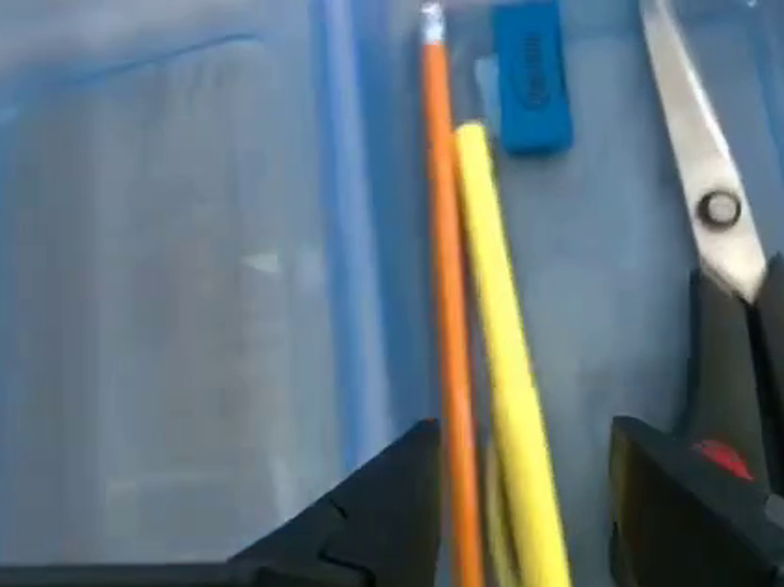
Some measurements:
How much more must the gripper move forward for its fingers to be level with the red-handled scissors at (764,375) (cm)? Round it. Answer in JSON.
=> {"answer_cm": 4}
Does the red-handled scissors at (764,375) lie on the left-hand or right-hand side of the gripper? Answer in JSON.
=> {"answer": "right"}
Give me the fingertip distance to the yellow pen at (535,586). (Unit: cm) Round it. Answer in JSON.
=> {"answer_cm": 4}
